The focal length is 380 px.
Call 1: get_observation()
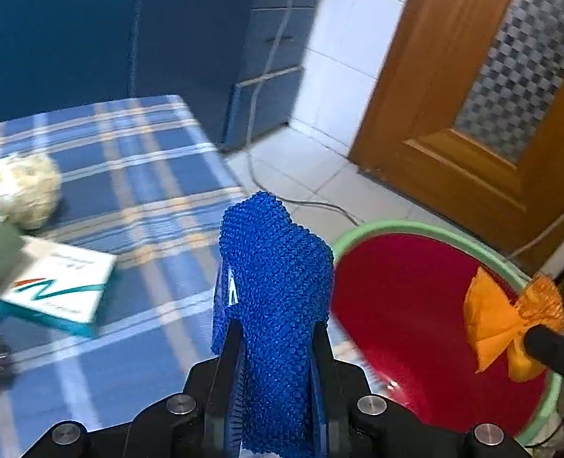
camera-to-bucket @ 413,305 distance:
42.8 cm
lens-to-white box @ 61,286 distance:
18.9 cm
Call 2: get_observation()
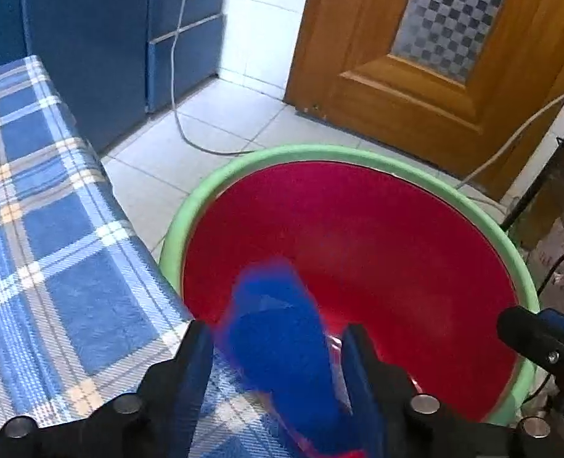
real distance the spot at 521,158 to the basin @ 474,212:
106.9 cm
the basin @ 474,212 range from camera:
27.2 cm
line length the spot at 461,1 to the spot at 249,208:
98.9 cm
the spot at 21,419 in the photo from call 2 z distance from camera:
6.4 cm
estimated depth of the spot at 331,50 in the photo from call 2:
108.1 cm
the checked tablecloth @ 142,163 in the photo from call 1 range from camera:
30.9 cm
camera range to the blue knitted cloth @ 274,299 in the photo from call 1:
11.0 cm
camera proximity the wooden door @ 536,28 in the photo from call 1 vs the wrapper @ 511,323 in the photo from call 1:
the wrapper
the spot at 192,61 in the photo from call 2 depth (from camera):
115.0 cm
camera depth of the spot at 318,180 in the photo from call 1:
131.2 cm
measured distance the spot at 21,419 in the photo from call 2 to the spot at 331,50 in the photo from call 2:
119.8 cm
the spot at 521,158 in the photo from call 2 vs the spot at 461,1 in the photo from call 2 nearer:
the spot at 461,1 in the photo from call 2
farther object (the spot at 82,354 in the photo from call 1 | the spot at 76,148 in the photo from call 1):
the spot at 76,148 in the photo from call 1
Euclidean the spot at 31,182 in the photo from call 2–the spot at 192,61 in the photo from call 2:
110.4 cm
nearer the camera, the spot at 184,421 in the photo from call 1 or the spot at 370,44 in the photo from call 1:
the spot at 184,421 in the photo from call 1
